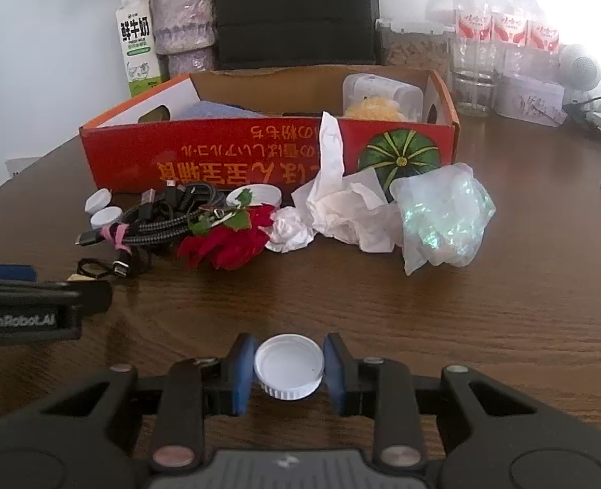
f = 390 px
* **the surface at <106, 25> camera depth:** 70.4cm
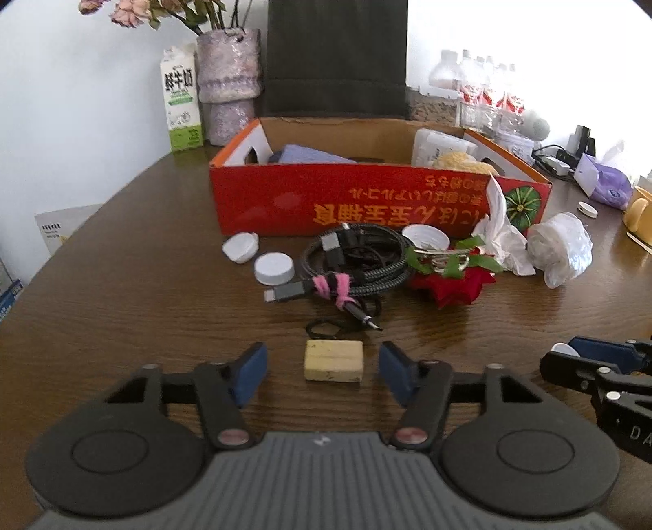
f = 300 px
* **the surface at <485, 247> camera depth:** 22.2cm
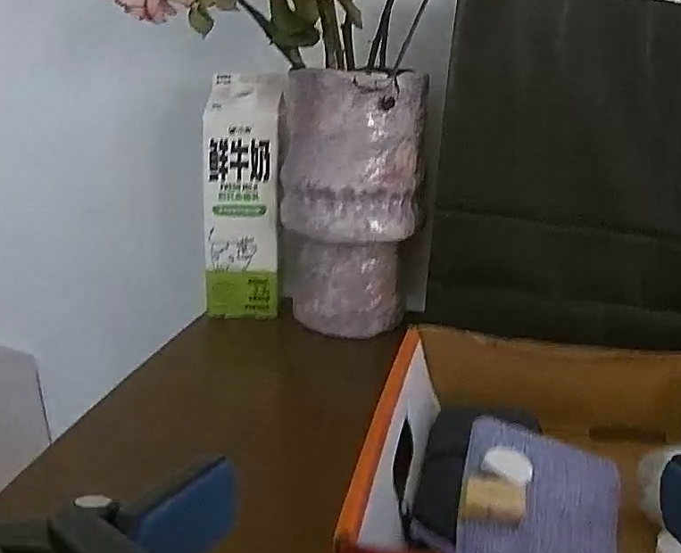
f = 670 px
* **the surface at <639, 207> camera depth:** 50.7cm
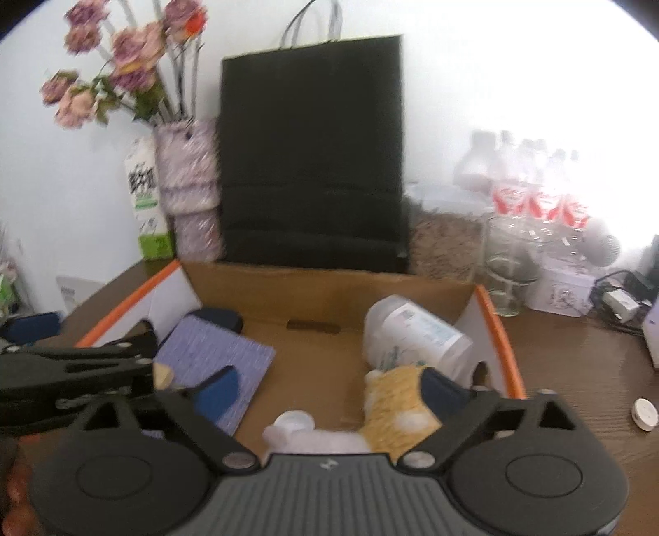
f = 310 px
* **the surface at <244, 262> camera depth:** 45.8cm
